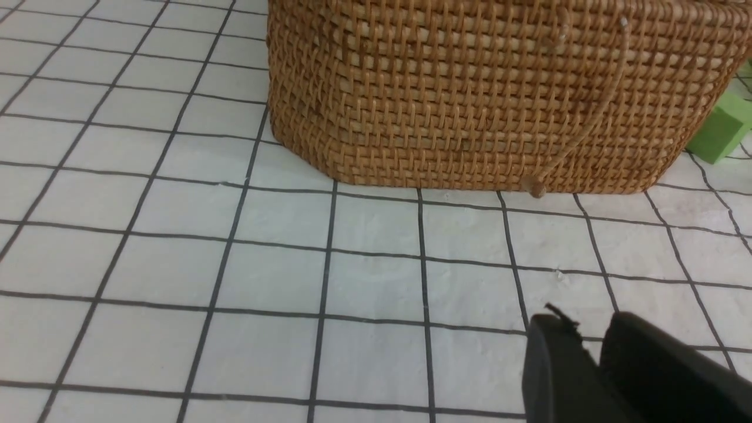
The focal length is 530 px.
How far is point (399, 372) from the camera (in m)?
0.228
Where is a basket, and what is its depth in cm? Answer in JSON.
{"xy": [470, 100], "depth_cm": 27.1}
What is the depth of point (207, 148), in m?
0.311
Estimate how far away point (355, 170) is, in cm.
29.9
